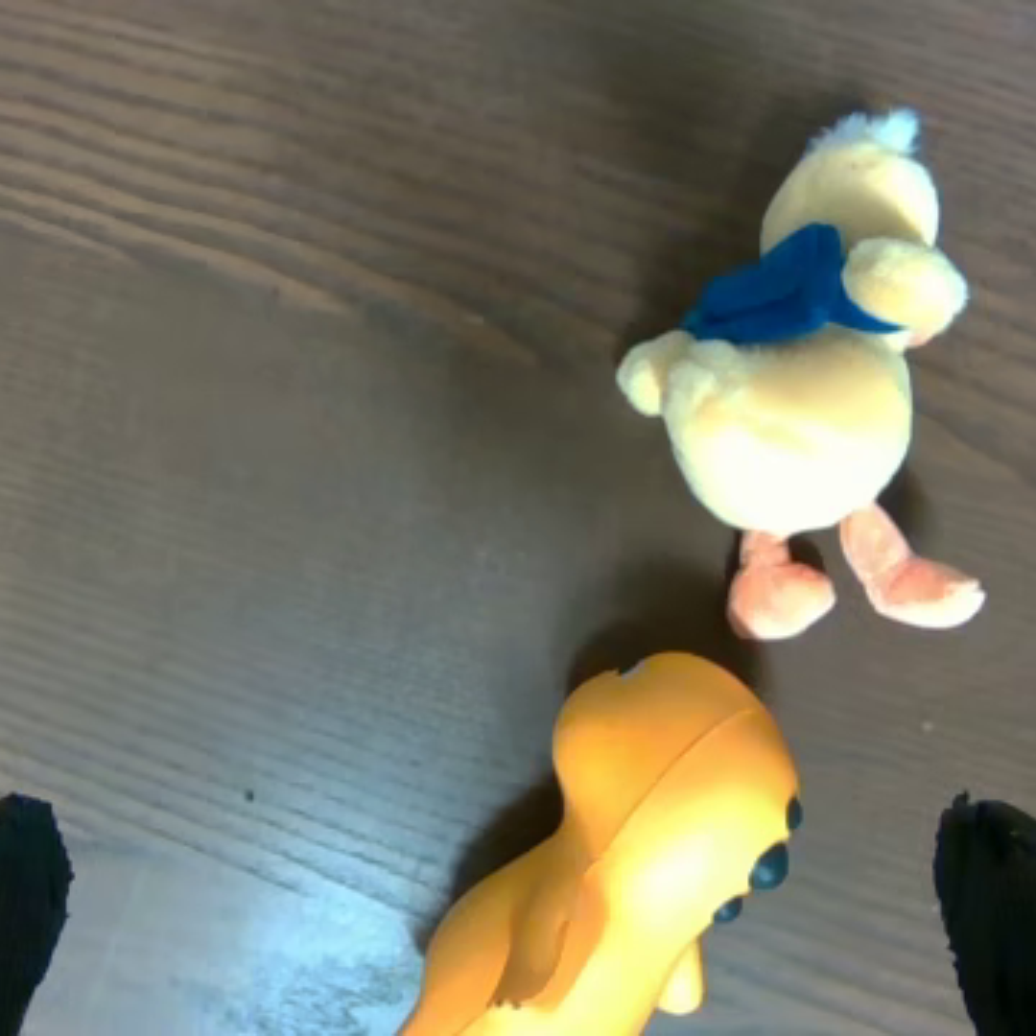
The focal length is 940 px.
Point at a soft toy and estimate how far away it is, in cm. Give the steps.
Pixel: (775, 387)
Edge pixels: (623, 388), (907, 369)
Size in the image = √((907 − 623)² + (388 − 369)²) = 285 px
Real size ≈ 8.0 cm
Distance = focal length × real size / size in the image = 940 × 8.0 / 285 = 26.4 cm
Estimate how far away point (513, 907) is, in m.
0.238
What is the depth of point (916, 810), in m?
0.293
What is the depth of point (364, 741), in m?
0.294
